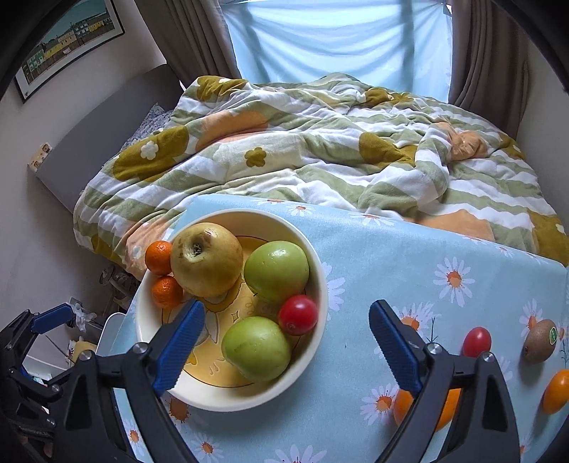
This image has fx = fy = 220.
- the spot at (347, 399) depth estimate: 14.6 cm
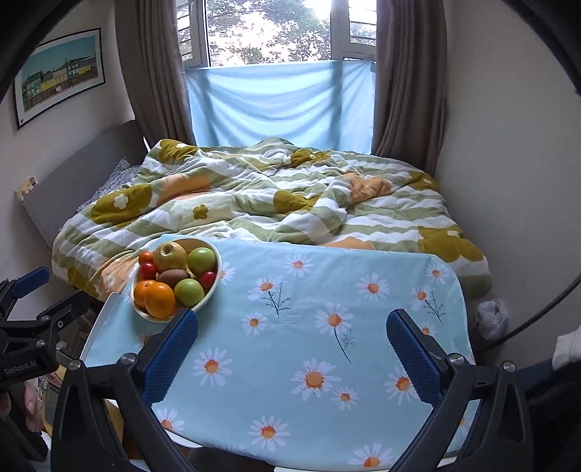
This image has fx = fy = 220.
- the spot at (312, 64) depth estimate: 106.9 cm
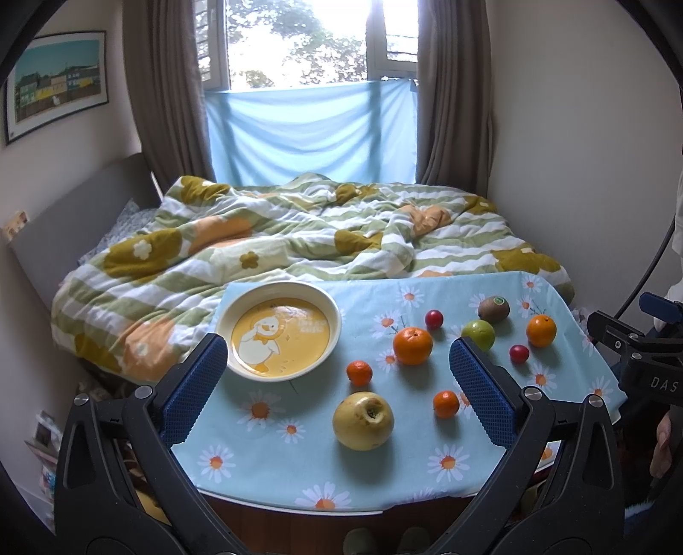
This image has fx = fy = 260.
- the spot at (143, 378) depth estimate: 56.2 cm
